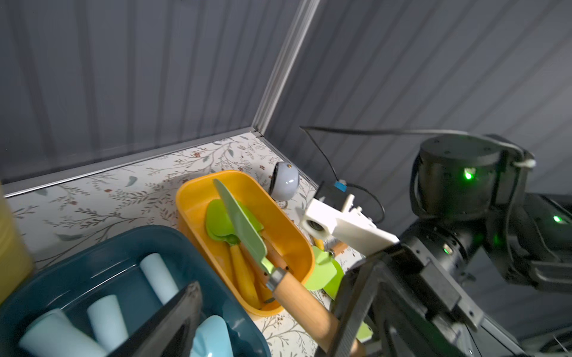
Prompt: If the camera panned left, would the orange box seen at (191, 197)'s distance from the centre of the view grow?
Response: no

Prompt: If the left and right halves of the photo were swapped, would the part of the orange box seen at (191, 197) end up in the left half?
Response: no

